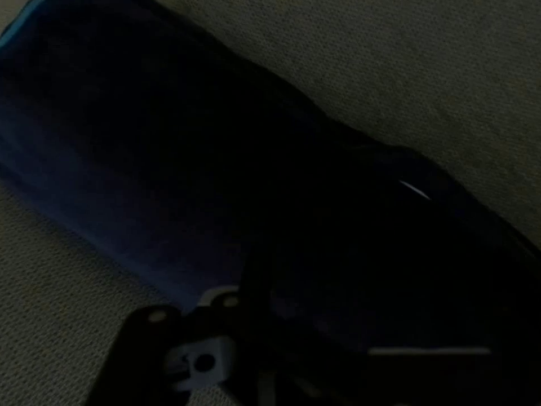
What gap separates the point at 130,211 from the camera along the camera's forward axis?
0.224 m

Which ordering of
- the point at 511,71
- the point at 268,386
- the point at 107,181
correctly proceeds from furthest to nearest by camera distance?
the point at 511,71 > the point at 107,181 > the point at 268,386

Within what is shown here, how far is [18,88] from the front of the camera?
21.2cm

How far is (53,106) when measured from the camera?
21.4cm

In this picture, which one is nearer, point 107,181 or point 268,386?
point 268,386

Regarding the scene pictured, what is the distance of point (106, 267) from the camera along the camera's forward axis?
11.08 inches

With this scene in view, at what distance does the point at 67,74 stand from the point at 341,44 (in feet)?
0.590

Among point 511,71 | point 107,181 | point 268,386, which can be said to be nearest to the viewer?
point 268,386

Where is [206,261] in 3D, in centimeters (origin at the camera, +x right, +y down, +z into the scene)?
(-3.4, 3.2, 22.5)

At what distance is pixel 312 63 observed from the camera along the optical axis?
307mm

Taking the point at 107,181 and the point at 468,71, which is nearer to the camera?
the point at 107,181

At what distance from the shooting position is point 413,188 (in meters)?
0.257

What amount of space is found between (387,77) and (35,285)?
26.7cm

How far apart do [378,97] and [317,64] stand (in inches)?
2.04

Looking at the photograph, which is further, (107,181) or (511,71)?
(511,71)

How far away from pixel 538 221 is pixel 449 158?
8.4 cm

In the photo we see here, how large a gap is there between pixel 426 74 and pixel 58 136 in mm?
235

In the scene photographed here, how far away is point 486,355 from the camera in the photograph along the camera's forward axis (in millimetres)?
92

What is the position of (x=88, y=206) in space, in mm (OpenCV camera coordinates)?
(-96, 2, 229)

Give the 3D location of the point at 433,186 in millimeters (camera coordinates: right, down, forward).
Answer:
(108, -11, 265)

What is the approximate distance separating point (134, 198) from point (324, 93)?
0.164 metres

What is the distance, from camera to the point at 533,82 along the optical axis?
0.889 ft

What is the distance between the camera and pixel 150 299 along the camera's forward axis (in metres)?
0.277
